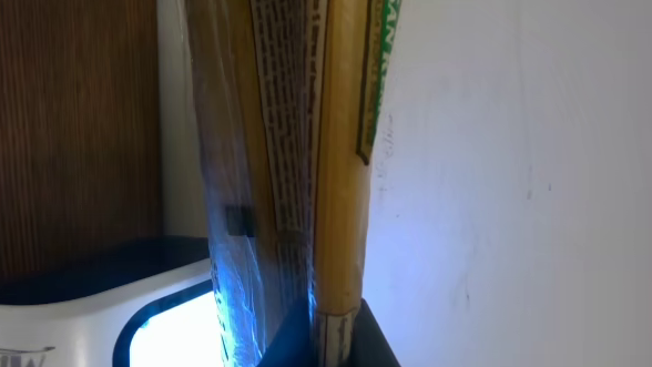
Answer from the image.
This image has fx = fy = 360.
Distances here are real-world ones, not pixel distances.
straight-line distance pixel (118,167) to pixel (401,315)	201 millimeters
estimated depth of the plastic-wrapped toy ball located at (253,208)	Not in this picture
pixel (8,19) to pixel (325,130) dist	158 millimeters
scanner in frame	Yes
